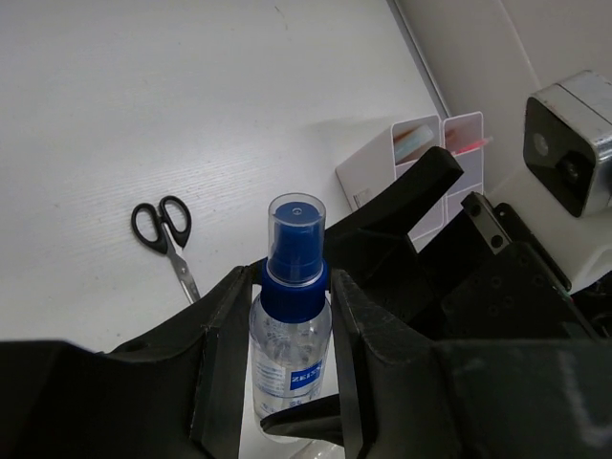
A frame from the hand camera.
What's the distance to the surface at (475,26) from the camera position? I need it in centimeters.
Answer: Its depth is about 67.9 cm.
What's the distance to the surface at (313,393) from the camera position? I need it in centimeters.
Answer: Its depth is about 15.2 cm.
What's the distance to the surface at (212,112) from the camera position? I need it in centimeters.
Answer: Its depth is about 48.9 cm.
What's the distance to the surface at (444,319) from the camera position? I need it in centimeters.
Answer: Its depth is about 18.6 cm.
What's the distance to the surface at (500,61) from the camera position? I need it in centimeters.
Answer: Its depth is about 66.7 cm.
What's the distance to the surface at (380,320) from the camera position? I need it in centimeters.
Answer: Its depth is about 9.0 cm.
